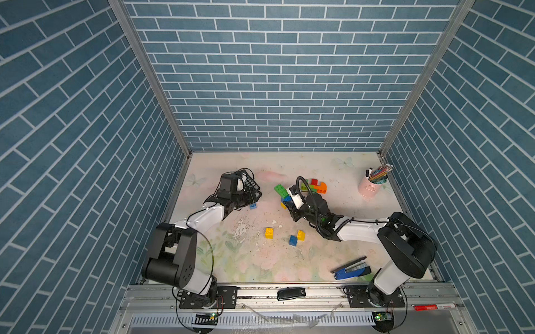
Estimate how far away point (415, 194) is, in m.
1.00
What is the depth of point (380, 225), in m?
0.53
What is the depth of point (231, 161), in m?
1.20
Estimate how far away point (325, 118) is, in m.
1.09
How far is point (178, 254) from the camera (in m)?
0.44
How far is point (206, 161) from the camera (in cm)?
119.0
